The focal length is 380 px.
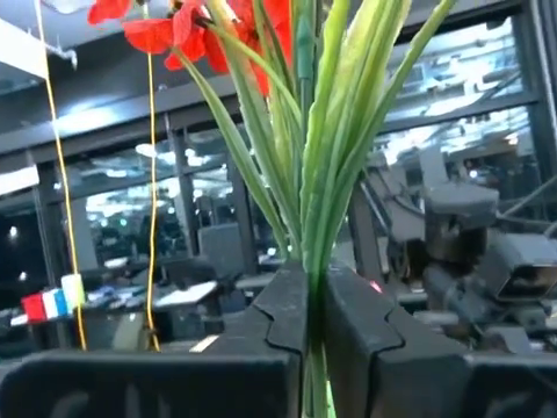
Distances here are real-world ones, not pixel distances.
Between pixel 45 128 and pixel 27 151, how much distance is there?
0.296m

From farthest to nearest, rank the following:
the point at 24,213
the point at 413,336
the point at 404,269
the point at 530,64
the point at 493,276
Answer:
1. the point at 24,213
2. the point at 530,64
3. the point at 404,269
4. the point at 493,276
5. the point at 413,336

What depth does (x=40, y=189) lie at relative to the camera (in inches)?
140.46

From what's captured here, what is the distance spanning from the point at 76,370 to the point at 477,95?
4012 millimetres

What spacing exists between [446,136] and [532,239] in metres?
3.545

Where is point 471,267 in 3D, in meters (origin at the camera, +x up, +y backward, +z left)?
(-0.058, -0.374, -0.191)

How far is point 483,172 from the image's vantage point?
344.5 cm

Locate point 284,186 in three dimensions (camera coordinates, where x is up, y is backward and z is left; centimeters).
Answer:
(0.7, -11.3, -0.2)

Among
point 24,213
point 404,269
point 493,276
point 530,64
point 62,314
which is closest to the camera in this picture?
point 493,276

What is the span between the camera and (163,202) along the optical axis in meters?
3.524

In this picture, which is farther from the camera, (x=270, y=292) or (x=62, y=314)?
(x=62, y=314)

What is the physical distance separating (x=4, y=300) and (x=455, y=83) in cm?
480.1

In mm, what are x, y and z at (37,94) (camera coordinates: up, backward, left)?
(1112, -3562, 2344)

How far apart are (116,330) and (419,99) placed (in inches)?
137.47

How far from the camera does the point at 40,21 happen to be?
3063 mm

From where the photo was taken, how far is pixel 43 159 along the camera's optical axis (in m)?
3.564

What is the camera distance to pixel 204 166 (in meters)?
3.487

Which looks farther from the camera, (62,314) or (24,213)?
(24,213)

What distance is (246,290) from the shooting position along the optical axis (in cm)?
116.2

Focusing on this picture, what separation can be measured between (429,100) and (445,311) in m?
3.607

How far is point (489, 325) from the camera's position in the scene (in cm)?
30.0

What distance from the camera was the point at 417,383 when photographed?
0.146 feet

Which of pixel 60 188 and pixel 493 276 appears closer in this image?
pixel 493 276
